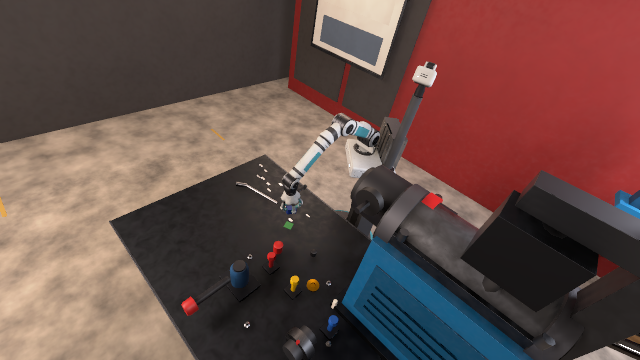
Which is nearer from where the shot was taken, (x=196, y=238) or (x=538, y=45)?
(x=196, y=238)

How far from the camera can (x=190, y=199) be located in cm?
178.4

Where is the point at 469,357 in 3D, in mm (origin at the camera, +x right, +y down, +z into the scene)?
(510, 606, 944)

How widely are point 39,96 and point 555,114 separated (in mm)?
5192

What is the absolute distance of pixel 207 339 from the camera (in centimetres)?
122.3

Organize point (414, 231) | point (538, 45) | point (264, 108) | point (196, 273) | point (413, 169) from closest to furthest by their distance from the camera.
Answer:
point (414, 231) → point (196, 273) → point (538, 45) → point (413, 169) → point (264, 108)

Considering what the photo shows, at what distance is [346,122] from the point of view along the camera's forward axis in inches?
55.62

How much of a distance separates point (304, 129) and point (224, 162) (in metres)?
1.327

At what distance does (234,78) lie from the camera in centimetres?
451.4

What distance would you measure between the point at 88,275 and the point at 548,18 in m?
4.274

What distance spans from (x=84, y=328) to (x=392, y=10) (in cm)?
396.8

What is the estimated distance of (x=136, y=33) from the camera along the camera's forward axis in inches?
126.91

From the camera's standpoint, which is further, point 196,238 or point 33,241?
point 33,241

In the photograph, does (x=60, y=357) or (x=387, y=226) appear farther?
(x=60, y=357)

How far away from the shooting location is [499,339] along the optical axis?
0.850 meters

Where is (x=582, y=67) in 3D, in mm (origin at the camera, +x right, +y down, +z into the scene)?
(2241, -960, 2363)

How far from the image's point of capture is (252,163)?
2.143 metres

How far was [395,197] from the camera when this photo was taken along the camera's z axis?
1089mm

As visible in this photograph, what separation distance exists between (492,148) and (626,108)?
103.9cm

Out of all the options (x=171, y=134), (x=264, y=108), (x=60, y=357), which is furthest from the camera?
(x=264, y=108)

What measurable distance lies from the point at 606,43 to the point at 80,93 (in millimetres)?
5113

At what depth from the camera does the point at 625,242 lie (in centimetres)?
62.0

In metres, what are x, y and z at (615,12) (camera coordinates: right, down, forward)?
(2.267, -1.285, 2.123)
